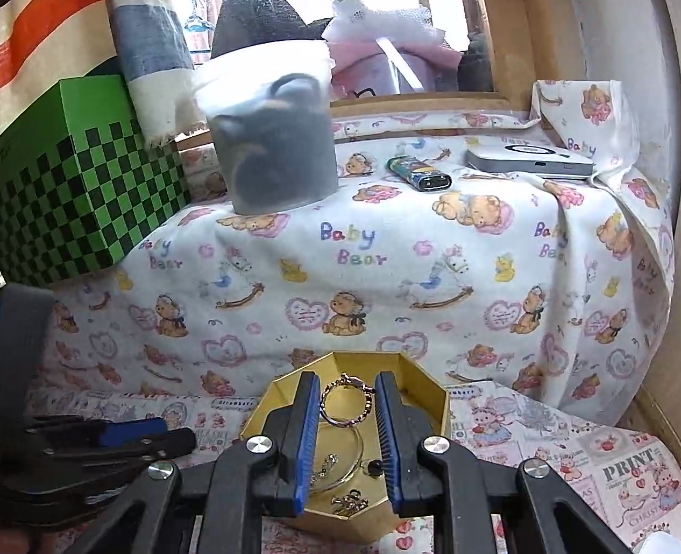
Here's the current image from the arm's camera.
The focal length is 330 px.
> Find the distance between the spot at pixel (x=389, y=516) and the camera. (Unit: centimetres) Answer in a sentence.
The range from the camera to the spot at pixel (x=389, y=516) is 12.9 cm.
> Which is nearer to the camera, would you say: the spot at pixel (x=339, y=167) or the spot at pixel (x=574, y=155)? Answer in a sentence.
Comparing the spot at pixel (x=339, y=167) with the spot at pixel (x=574, y=155), the nearer to the camera is the spot at pixel (x=574, y=155).
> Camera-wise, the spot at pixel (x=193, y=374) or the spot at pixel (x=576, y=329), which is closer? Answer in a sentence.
Of the spot at pixel (x=193, y=374) and the spot at pixel (x=576, y=329), nearest the camera position is the spot at pixel (x=576, y=329).
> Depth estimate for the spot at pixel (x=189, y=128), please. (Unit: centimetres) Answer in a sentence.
From the viewpoint of this photo, the spot at pixel (x=189, y=128) is 21.5 cm away.
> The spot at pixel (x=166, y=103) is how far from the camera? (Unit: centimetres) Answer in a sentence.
The range from the camera to the spot at pixel (x=166, y=103) is 19.3 cm.
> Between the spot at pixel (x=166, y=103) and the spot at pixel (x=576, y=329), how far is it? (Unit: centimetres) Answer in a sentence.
Measured point to point, the spot at pixel (x=576, y=329) and the spot at pixel (x=166, y=103) are 33.1 cm apart.
